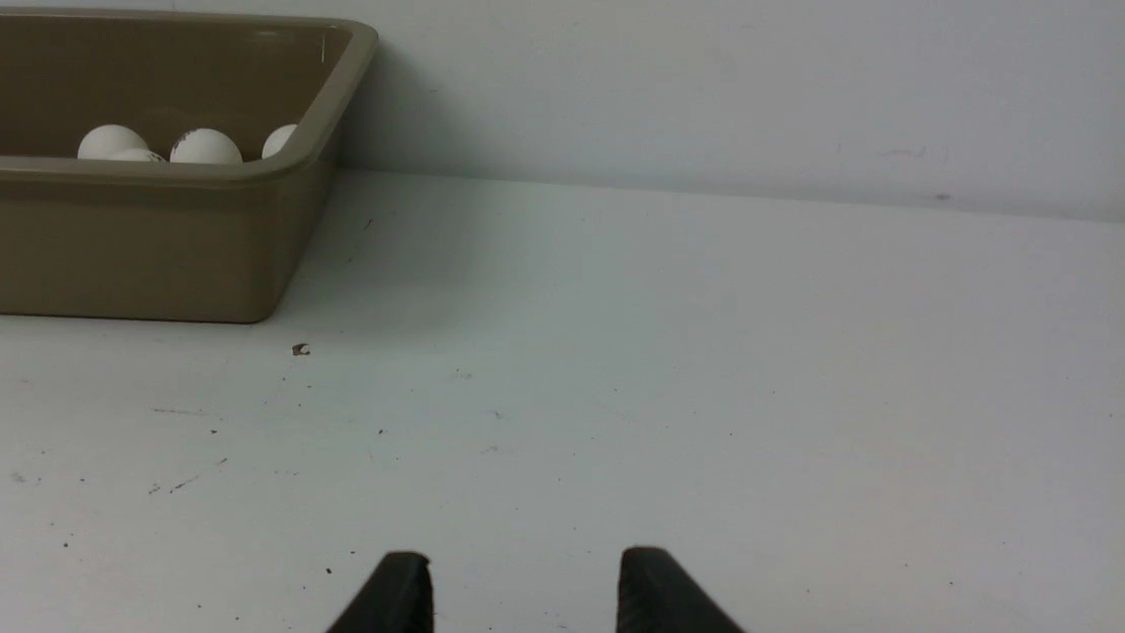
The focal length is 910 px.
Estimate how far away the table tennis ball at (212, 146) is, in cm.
48.4
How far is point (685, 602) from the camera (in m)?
0.099
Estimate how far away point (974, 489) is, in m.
0.348
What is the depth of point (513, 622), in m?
0.297
